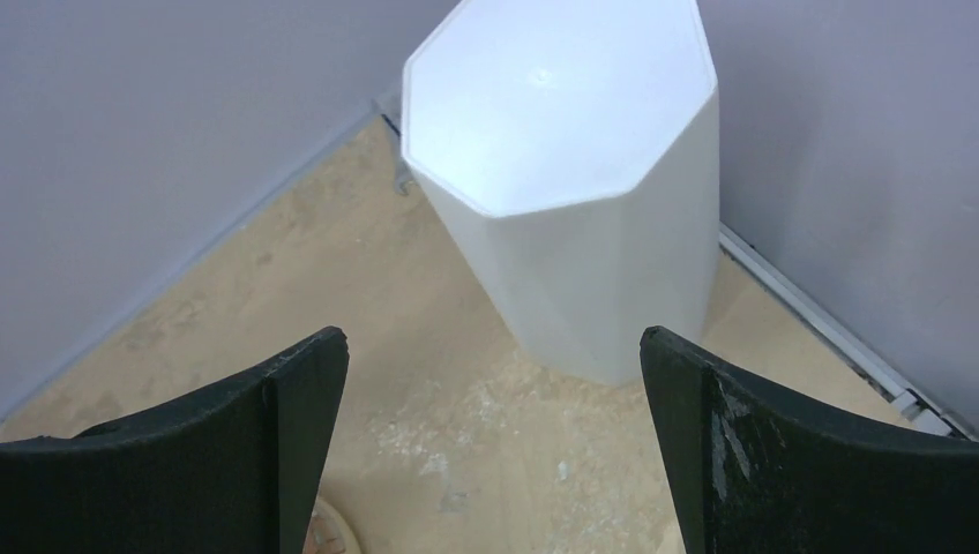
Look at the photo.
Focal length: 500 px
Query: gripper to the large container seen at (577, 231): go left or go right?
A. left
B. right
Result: B
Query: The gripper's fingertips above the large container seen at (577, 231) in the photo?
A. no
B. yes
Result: A
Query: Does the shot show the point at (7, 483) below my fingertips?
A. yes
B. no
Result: A
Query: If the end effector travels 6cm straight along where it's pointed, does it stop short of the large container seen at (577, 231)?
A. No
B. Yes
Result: B
